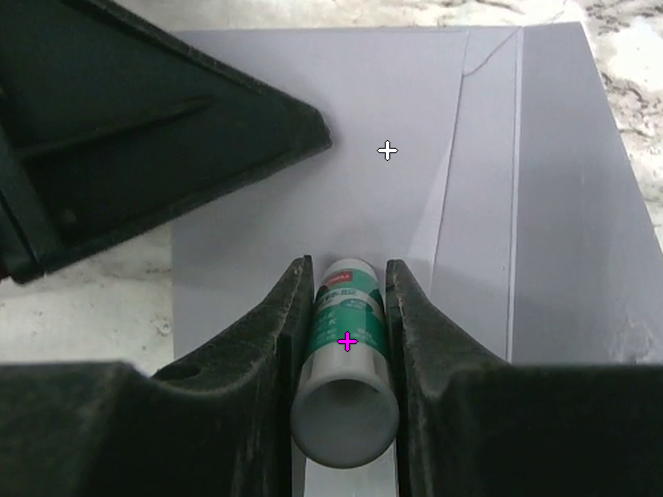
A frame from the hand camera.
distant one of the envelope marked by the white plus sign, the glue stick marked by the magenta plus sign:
the envelope
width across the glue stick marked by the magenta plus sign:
17 millimetres
